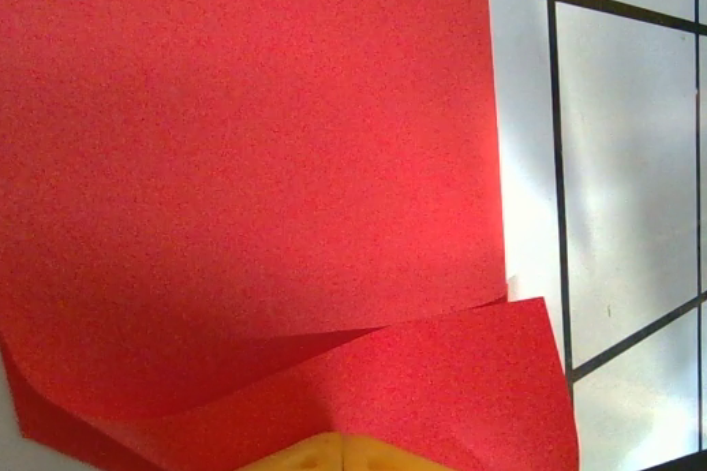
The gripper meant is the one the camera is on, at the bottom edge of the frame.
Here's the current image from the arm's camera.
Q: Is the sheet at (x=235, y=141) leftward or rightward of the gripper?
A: left
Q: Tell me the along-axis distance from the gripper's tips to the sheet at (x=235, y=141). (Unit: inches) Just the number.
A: 0.5
